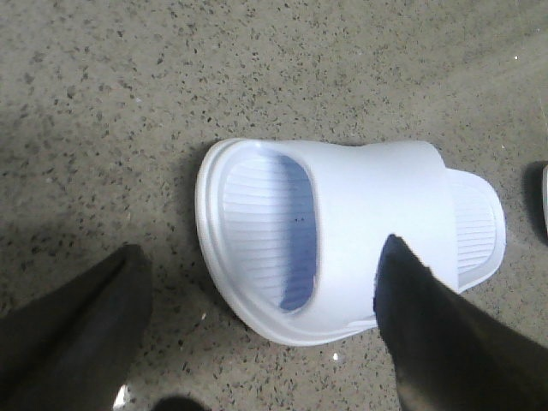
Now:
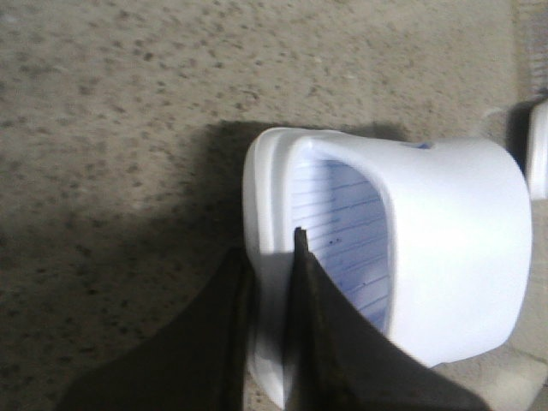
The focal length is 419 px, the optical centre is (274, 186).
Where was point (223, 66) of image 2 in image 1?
[256, 125]
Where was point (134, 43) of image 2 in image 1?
[203, 112]
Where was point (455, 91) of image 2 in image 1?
[457, 148]
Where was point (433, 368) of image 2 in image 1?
hidden
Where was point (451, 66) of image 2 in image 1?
[450, 128]
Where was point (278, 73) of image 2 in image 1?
[295, 130]
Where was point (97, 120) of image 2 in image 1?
[180, 152]
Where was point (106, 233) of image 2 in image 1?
[183, 216]
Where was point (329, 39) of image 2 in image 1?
[334, 109]
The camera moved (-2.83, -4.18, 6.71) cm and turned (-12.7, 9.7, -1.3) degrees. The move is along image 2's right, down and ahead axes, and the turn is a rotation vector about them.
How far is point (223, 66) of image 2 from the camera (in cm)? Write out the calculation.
Same point in image 1: (256, 125)
Lens distortion: small
Without the rotation = (256, 125) rotated by (12.7, -9.7, 1.3) degrees = (183, 21)
Parallax in y = 21 - 66 = -45 px
Pixels from centre = 21 - 186 = -165 px
Depth = (focal length * move down - pixels from centre * move ahead) / parallax = (419 * (-4.18) - (-165) * 6.71) / (-45) = (-1751.42 - (-1107.15)) / (-45) = -644.27 / (-45) = 14.3 cm
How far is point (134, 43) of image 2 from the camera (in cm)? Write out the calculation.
Same point in image 1: (203, 112)
Lens distortion: small
Without the rotation = (203, 112) rotated by (12.7, -9.7, 1.3) degrees = (122, 2)
Parallax in y = 2 - 43 = -41 px
Pixels from centre = 2 - 186 = -184 px
Depth = (focal length * move down - pixels from centre * move ahead) / parallax = (419 * (-4.18) - (-184) * 6.71) / (-41) = (-1751.42 - (-1234.64)) / (-41) = -516.78 / (-41) = 12.6 cm
